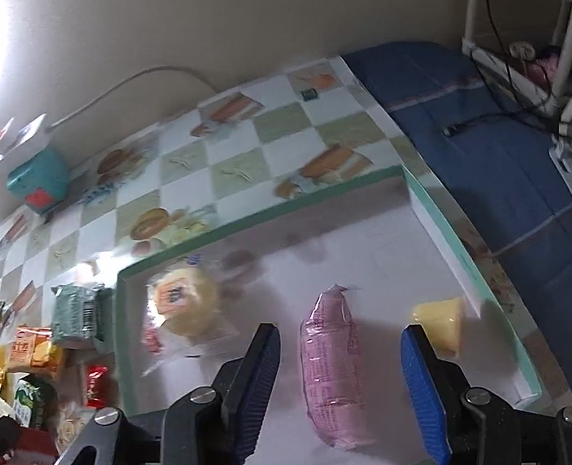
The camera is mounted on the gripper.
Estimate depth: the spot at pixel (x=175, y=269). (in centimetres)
About 27.0 centimetres.
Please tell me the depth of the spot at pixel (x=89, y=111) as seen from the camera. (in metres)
Looks like 0.422 metres.
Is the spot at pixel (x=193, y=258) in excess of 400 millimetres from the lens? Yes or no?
No.
